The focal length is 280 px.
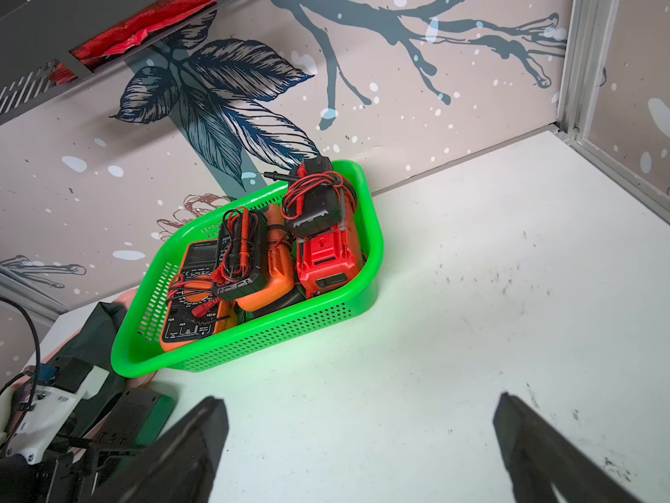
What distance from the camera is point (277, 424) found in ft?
1.111

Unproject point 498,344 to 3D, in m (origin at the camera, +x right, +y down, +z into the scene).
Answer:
(0.179, 0.094, 0.293)

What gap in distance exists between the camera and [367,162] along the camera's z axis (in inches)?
21.98

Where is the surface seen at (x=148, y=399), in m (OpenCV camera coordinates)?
(-0.253, 0.188, 0.410)

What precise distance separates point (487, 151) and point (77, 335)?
858 mm

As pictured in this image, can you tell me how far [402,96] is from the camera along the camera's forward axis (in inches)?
19.23

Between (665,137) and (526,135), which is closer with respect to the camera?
(665,137)

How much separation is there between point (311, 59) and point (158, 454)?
50.4 centimetres

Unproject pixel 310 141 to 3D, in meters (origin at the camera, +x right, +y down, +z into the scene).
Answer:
(-0.044, -0.194, 0.535)

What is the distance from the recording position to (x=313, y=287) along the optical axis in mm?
363

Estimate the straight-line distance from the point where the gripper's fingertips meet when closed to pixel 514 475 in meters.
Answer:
0.049

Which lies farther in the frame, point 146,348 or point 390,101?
point 390,101

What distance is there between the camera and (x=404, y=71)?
0.464 m

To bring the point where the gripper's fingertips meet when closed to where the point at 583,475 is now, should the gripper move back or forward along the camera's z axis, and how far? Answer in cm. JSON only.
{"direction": "back", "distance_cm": 3.8}

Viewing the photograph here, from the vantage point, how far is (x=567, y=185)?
0.380 m

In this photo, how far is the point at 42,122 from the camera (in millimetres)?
498

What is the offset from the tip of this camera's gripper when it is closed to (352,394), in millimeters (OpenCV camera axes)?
(13, 103, 230)

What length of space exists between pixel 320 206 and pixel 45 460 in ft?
1.208

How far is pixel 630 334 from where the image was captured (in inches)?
9.85

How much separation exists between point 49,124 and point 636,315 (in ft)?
2.766

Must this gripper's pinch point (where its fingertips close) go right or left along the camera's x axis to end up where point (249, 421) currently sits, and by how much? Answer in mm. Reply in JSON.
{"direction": "left", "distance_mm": 111}

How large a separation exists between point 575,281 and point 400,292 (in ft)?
0.660

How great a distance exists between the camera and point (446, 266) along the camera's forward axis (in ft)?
1.242

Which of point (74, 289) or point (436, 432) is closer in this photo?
point (436, 432)

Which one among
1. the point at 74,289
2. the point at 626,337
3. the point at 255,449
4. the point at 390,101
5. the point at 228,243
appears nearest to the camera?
the point at 626,337

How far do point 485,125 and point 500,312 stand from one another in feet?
1.191

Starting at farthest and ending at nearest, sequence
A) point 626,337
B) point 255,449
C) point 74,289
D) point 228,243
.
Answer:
point 74,289 > point 228,243 > point 255,449 > point 626,337
